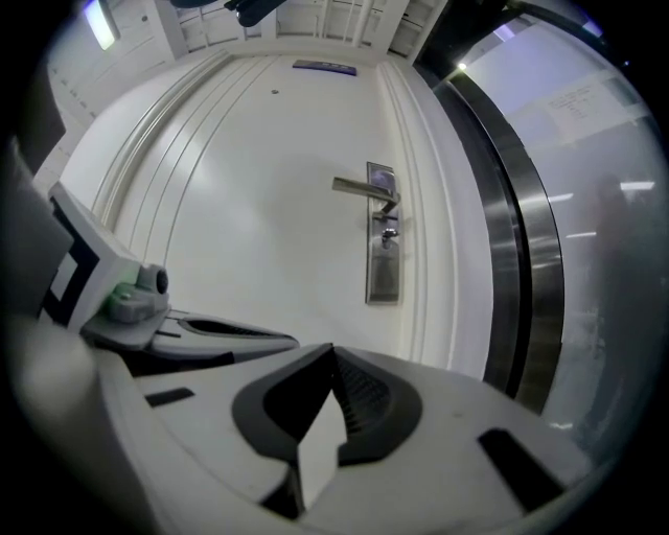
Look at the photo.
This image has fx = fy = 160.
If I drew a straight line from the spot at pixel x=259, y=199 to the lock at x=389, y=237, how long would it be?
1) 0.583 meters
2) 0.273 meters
2) 0.273 meters
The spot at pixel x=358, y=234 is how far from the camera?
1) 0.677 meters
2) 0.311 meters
2) 0.311 meters
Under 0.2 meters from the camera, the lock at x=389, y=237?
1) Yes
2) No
2) No
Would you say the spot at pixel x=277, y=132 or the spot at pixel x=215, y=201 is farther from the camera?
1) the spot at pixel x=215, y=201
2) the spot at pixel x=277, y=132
2) the spot at pixel x=277, y=132
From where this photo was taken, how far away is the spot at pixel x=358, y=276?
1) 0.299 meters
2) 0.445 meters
1) 0.299 meters
